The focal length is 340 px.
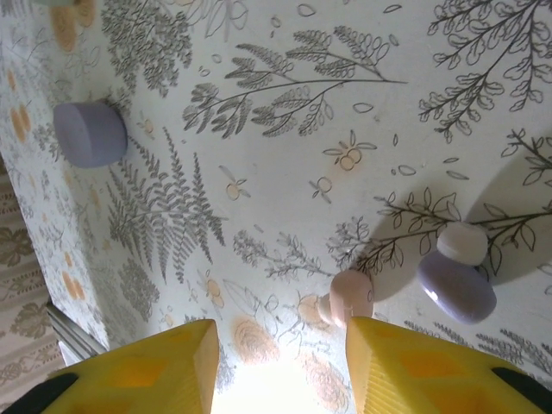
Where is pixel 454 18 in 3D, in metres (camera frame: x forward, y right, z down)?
(0.082, 0.044, -0.047)

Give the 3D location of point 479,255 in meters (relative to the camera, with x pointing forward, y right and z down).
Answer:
(0.087, 0.053, 0.013)

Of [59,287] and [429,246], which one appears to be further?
[59,287]

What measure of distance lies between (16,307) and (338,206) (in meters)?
0.676

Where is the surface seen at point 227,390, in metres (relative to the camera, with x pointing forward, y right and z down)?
(0.220, -0.034, 0.121)

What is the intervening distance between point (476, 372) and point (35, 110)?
398 mm

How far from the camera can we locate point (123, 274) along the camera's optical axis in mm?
287

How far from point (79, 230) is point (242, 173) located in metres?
0.266

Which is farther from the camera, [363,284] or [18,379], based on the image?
[18,379]

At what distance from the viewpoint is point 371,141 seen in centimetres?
10.6

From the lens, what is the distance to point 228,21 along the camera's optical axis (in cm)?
13.1

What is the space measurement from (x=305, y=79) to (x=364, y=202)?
0.046m

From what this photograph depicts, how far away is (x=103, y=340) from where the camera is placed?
0.397 metres

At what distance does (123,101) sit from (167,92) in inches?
1.96

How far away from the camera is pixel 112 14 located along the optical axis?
0.605 feet

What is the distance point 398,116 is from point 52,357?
75.1 centimetres

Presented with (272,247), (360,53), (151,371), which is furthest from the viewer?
(272,247)

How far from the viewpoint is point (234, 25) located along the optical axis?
130mm

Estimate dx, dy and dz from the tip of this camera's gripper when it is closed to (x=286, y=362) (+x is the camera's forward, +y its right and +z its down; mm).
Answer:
(75, 3, 43)

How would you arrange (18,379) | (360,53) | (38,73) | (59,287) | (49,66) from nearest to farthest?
(360,53), (49,66), (38,73), (59,287), (18,379)

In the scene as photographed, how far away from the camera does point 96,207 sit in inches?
11.26

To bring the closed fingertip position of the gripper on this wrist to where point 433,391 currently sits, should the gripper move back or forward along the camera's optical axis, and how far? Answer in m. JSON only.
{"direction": "back", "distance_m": 0.036}

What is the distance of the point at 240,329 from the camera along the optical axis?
18.9 centimetres

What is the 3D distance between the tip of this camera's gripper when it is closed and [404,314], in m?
0.048

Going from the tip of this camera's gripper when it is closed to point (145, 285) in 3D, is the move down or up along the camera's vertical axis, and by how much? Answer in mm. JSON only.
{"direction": "down", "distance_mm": 26}

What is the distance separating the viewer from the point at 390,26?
93mm
